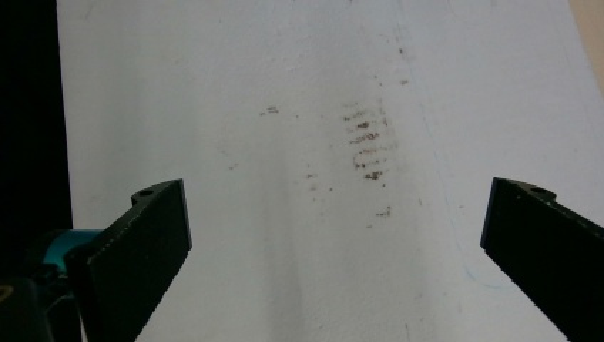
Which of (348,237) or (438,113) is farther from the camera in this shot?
(438,113)

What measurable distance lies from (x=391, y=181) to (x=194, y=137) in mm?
169

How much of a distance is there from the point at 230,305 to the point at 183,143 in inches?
5.17

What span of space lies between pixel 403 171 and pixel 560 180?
0.16 m

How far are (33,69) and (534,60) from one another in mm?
497

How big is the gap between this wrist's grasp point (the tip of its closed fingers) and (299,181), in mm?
144

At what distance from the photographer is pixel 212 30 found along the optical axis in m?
0.27

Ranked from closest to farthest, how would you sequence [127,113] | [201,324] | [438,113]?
[201,324] < [127,113] < [438,113]

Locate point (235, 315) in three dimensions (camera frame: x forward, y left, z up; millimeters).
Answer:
(230, 48, -108)

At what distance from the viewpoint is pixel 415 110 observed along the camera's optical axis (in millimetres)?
282

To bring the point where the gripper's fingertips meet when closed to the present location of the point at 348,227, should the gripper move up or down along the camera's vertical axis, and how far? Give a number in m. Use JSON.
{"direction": "down", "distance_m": 0.038}

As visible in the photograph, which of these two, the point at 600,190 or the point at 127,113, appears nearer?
the point at 127,113

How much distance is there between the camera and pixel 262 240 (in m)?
0.24

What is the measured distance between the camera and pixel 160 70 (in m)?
0.26

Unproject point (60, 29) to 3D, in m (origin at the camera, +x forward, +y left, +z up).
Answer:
(0.251, 0.197, 0.117)

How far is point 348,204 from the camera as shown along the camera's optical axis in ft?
0.85

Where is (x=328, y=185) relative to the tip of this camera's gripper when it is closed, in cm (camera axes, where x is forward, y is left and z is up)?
(14.6, -1.4, -0.4)

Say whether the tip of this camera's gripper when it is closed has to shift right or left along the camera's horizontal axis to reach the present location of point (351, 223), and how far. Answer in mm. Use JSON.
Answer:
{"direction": "right", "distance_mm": 33}

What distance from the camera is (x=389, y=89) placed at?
283 mm

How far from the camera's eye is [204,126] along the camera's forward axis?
25.3 cm

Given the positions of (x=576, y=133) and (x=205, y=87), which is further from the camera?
(x=576, y=133)

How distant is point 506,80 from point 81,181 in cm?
38.8

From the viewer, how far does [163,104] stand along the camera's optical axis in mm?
252

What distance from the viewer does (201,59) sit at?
26.3cm

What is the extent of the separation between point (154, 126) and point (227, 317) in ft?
0.52

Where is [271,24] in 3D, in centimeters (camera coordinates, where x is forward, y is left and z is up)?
(27.7, 2.6, 13.2)

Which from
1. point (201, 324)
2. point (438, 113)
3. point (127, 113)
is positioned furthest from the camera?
point (438, 113)
